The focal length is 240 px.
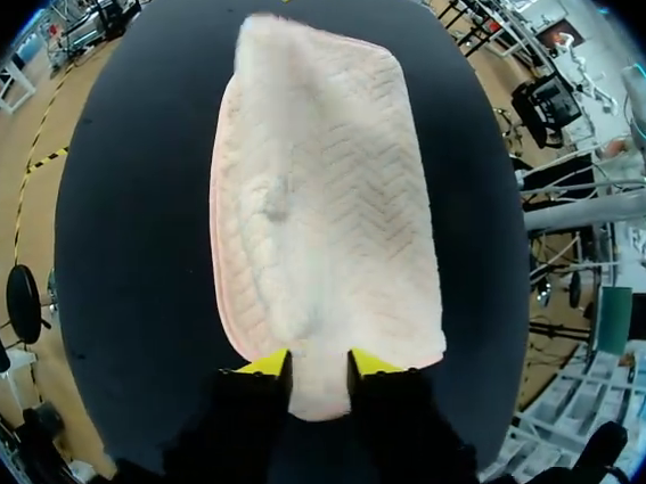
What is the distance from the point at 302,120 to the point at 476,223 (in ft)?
0.82

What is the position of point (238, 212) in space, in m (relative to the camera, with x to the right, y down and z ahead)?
(-0.059, -0.021, 0.161)

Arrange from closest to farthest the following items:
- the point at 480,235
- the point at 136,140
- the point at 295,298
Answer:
the point at 295,298 < the point at 136,140 < the point at 480,235

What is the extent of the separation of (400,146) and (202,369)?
25.3cm

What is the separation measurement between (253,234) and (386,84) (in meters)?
0.18

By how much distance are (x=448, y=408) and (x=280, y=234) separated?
0.31 meters

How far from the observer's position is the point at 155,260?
0.548ft

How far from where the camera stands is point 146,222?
16.8 centimetres

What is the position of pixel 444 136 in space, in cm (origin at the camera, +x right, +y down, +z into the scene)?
(16.5, -14.6, 27.5)

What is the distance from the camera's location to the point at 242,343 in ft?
0.55

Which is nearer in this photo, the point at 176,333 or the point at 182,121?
the point at 176,333

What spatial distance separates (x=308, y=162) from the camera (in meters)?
0.17

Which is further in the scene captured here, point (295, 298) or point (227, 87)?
point (227, 87)

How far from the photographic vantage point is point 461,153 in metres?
0.28

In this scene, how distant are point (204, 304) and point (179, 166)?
12.4cm

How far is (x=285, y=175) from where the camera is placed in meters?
0.16

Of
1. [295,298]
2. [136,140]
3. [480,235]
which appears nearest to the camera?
[295,298]

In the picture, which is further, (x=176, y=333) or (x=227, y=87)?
(x=227, y=87)

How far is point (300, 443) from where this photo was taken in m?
0.18

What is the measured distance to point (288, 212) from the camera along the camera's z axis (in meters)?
0.16

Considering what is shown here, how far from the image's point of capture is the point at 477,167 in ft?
0.95

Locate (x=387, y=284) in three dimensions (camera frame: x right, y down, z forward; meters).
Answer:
(0.048, 0.031, 0.171)

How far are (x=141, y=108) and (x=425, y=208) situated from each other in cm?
30.2
